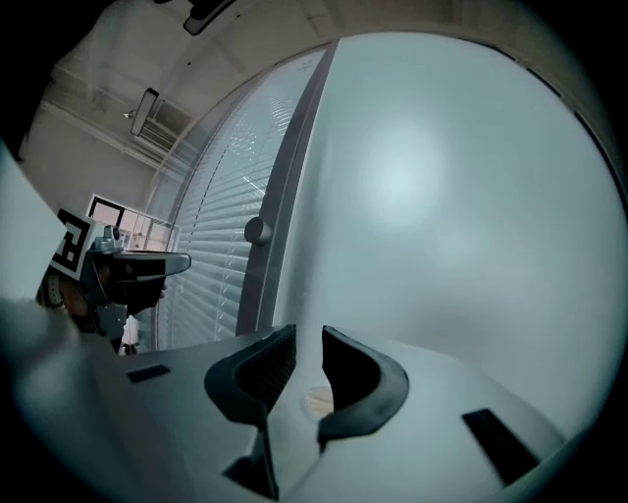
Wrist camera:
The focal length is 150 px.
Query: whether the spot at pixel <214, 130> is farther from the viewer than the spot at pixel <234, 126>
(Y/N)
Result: Y
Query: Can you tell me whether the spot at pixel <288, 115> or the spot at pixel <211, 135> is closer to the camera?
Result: the spot at pixel <288, 115>
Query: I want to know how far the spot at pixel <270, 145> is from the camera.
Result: 23.3 centimeters
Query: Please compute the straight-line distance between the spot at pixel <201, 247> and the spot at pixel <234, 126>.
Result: 40.8 centimeters
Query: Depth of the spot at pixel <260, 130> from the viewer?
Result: 26.5 centimeters
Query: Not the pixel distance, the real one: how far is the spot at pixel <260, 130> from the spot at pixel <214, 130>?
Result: 37.2 centimeters
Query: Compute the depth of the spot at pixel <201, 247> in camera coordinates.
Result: 25.0 centimeters
